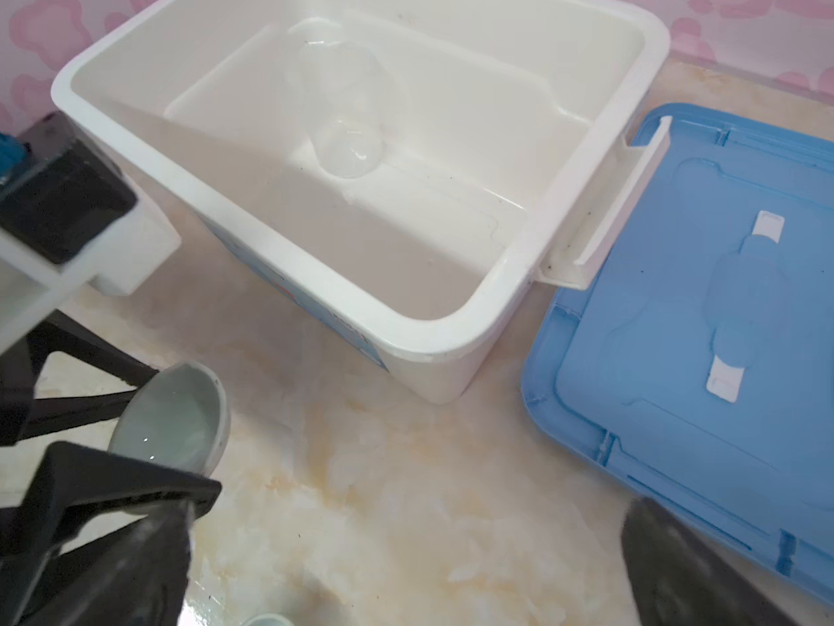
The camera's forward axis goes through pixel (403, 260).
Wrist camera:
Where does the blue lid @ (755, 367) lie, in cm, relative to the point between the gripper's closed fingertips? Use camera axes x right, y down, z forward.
(24.6, 1.3, 21.7)

